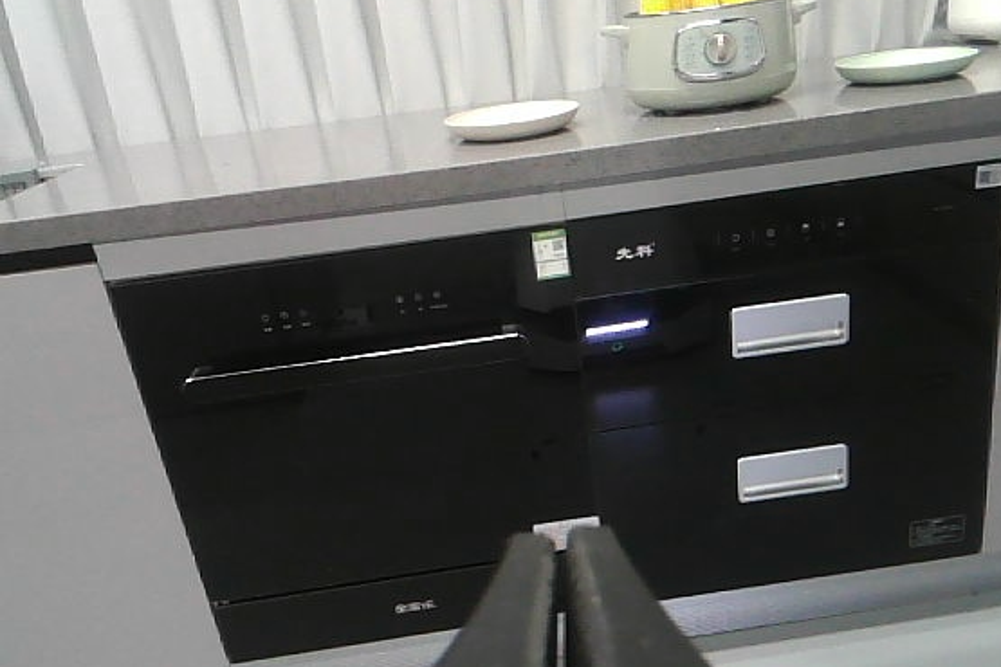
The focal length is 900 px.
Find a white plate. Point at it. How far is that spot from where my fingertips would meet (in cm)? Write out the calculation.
Where the fingertips would meet: pixel (558, 594), depth ~ 12.0 cm
White plate: pixel (475, 128), depth ~ 121.6 cm
Forward = object depth - fingertip depth = 121.6 - 12.0 = 109.6 cm
Right of the fingertips ~ -11.0 cm
Down from the fingertips ~ -35.3 cm
Total distance = sqrt(forward**2 + right**2 + down**2) = sqrt(109.6**2 + (-11.0)**2 + (-35.3)**2) = 115.7 cm
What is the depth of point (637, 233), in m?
1.169
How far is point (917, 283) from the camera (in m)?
1.230
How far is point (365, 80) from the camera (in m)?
1.668
